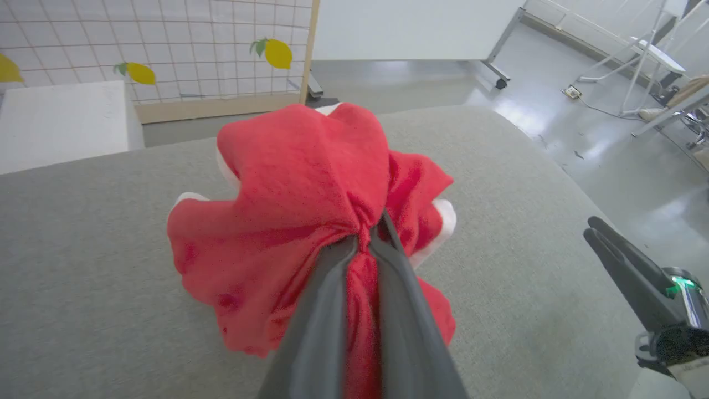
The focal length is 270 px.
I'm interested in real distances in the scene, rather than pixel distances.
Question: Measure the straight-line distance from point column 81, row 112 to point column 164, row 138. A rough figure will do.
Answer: 200 mm

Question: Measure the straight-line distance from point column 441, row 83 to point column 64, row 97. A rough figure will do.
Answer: 1346 mm

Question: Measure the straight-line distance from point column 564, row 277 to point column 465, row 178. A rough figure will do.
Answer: 171 mm

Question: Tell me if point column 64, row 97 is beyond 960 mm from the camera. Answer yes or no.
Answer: no

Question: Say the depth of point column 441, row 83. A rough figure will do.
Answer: Depth: 1327 mm.

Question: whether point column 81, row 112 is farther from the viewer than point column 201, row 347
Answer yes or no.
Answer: yes

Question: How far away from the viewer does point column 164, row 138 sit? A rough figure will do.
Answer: Around 723 mm.

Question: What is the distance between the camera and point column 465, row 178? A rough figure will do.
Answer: 380 mm or so.

